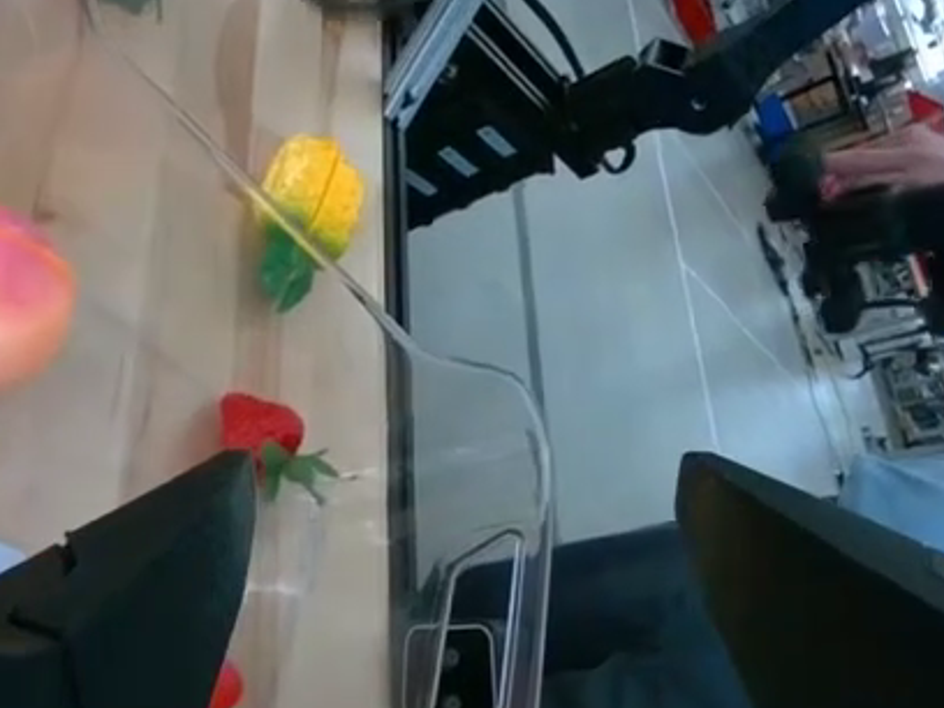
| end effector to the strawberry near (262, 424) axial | 15.8 centimeters |
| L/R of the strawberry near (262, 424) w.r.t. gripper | left |
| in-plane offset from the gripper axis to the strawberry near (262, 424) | left 6.3 centimeters, down 6.6 centimeters |
